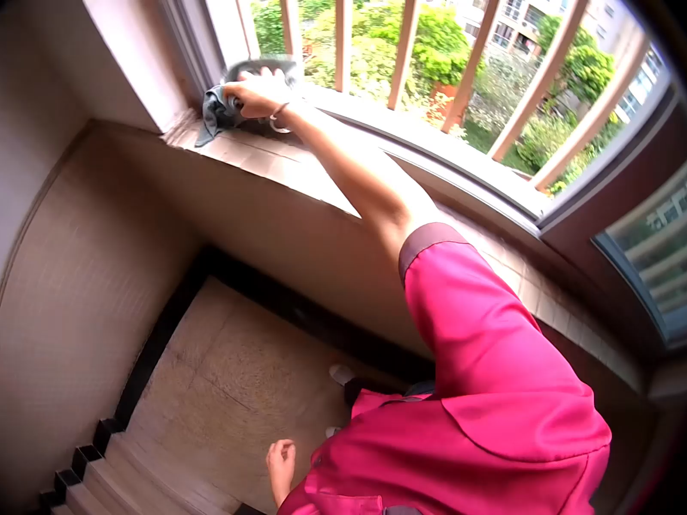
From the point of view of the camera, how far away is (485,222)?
1.213 ft

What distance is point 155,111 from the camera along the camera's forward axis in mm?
334

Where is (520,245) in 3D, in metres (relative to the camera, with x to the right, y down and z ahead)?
(0.291, -0.020, 0.360)

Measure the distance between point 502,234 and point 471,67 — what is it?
0.913ft

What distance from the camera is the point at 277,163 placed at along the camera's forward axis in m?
0.395

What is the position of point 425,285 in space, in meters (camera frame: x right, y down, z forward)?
(0.061, 0.020, 0.188)

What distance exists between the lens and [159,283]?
1094mm

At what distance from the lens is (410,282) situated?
20.0 centimetres

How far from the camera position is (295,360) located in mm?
1192

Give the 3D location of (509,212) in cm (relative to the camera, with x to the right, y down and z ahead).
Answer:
(26.5, -7.1, 35.3)

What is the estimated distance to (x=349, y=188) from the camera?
0.887 feet

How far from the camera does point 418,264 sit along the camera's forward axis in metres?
0.197

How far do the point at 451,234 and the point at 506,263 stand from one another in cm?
24.4

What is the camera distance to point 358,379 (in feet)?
3.813

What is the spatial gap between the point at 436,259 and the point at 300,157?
0.302 m
